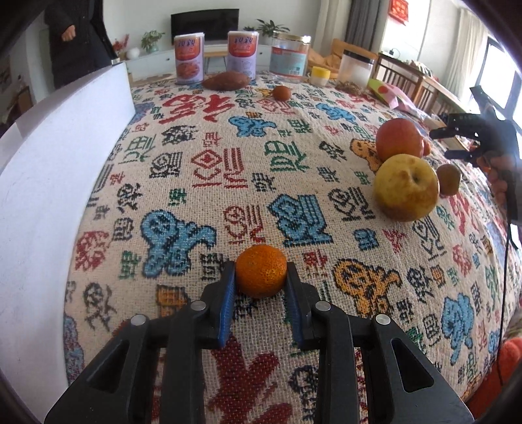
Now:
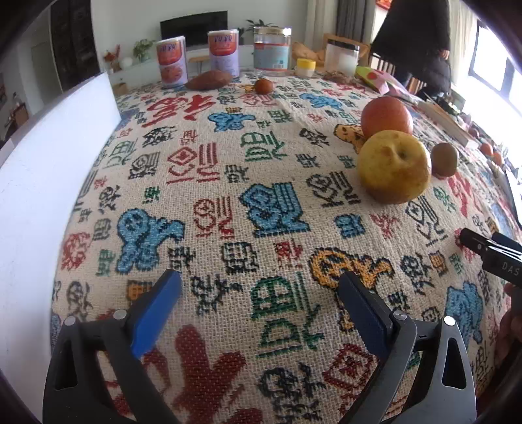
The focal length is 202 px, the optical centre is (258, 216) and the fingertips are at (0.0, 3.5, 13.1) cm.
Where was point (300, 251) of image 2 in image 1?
[325, 261]
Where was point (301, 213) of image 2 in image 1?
[325, 226]
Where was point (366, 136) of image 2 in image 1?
[380, 155]
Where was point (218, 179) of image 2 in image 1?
[246, 186]
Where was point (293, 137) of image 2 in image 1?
[314, 149]
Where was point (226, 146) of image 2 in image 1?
[251, 153]
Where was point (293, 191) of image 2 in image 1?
[317, 204]
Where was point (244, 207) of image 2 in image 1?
[273, 217]
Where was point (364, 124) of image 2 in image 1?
[379, 142]
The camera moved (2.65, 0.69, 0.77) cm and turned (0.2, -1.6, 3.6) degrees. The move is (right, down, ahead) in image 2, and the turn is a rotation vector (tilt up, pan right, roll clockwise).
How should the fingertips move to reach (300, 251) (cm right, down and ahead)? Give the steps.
In image 1: (325, 261)
Lens distortion: too large to triangulate
Estimated depth ≈ 12.7 cm
Right of the camera = (x - centre x) × depth / focal length = (300 - 258) × 12.7 / 202 = 2.6 cm
Down from the camera = (y - centre y) × depth / focal length = (251 - 216) × 12.7 / 202 = 2.2 cm
Offset = (right, down, depth) - fingertips = (2.6, 2.2, 12.7) - (0.0, 3.5, 13.1) = (2.6, -1.3, -0.4) cm
Between the fingers? maybe
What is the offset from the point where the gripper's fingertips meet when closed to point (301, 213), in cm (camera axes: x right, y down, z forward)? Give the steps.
In image 1: (325, 226)
Lens distortion: small
Without the rotation = (325, 226) rotated by (-0.2, 1.6, -3.6) degrees = (332, 222)
Shift in x = 332 - 301 = 31 px
Pixels from centre = 332 - 258 = 74 px
Depth = (focal length × move right - pixels from centre × move ahead) / shift = (202 × 2.65 - 74 × 0.77) / 31 = (535.3 - 56.98) / 31 = 478.32 / 31 = 15.4 cm
Right of the camera = (x - centre x) × depth / focal length = (301 - 258) × 15.4 / 202 = 3.3 cm
Down from the camera = (y - centre y) × depth / focal length = (213 - 216) × 15.4 / 202 = -0.2 cm
Offset = (right, down, depth) - fingertips = (3.3, -0.2, 15.4) - (0.0, 3.5, 13.1) = (3.3, -3.7, 2.3) cm
Between the fingers? no
